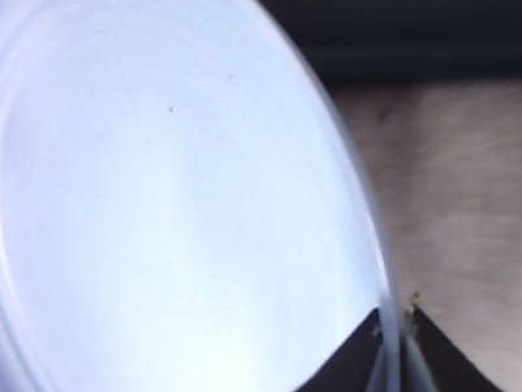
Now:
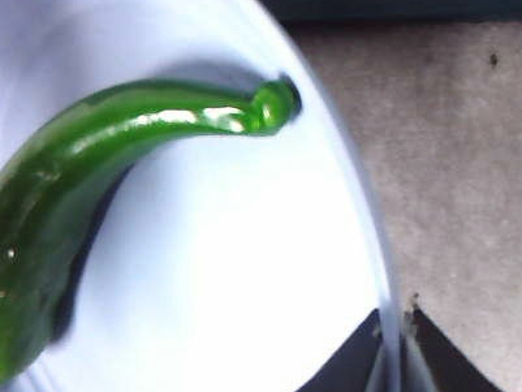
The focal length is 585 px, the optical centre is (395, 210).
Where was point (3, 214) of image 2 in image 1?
out of view
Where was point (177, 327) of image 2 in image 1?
[100, 342]
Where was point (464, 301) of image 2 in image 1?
hidden
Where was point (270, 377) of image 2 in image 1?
[183, 382]
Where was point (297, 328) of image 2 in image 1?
[208, 336]
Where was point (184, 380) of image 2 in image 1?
out of view
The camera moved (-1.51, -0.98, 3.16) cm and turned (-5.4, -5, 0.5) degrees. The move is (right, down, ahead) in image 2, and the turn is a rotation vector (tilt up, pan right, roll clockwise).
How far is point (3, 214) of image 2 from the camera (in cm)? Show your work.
Same point in image 1: out of view, so can't triangulate
Depth by eye ≈ 16.3 cm
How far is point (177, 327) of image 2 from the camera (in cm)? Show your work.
Same point in image 1: (100, 342)
Lens distortion: small
Corrected for the turn = (100, 342) rotated by (5.4, 5, -0.5) degrees = (167, 283)
Disparity in y = 283 − 327 = -44 px
Pixels from centre = 283 − 210 = 73 px
Depth = (focal length × move down − pixels from centre × move ahead) ÷ disparity = (585 × (-0.98) − 73 × 3.16) ÷ (-44) = (-573.3 − 230.68) ÷ (-44) = -803.98 ÷ (-44) = 18.3 cm
